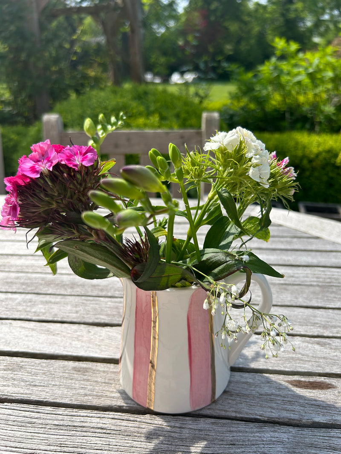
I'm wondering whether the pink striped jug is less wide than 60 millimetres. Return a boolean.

false

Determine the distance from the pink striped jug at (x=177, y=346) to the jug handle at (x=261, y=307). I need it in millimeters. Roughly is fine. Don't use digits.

seventy-nine millimetres

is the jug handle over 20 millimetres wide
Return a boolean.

true

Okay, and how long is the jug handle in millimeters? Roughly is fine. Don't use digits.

seventy-six millimetres

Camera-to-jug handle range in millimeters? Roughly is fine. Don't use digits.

five hundred twenty-five millimetres

